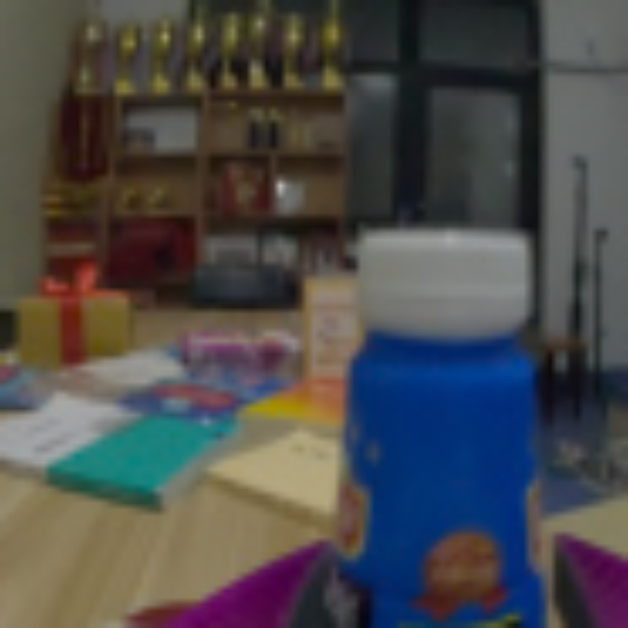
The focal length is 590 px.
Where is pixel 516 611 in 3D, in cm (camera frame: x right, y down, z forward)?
(3.7, 5.9, 10.1)

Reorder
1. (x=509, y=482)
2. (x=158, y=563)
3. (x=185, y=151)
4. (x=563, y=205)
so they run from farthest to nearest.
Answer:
1. (x=563, y=205)
2. (x=185, y=151)
3. (x=158, y=563)
4. (x=509, y=482)

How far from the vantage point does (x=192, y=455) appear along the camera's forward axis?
0.53m

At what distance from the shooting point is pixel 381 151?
3584 millimetres

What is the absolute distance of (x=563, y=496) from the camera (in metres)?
2.08

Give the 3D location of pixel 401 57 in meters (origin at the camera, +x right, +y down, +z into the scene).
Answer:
(0.503, -1.646, 3.510)

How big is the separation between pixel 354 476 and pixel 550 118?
13.014 ft

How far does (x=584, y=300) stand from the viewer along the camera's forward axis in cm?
368.7

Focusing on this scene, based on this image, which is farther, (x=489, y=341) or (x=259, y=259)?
(x=259, y=259)

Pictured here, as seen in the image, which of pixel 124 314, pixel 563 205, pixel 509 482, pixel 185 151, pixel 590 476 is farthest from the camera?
pixel 563 205

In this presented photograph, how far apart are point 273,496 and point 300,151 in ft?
9.87

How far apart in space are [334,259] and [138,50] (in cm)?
181.6

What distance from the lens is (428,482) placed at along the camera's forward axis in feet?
0.33

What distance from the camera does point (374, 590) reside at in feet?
0.34

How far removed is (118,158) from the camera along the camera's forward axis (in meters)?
3.37

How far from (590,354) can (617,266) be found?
645mm

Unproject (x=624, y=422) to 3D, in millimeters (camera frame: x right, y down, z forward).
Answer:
(1348, 487, 2312)

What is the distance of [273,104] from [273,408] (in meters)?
2.97

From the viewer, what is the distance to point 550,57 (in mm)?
3468

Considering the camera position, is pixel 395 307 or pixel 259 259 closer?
pixel 395 307

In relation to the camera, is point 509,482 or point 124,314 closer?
point 509,482

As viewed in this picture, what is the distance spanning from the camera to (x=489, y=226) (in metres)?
3.65

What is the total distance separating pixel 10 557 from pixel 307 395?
46.5 centimetres
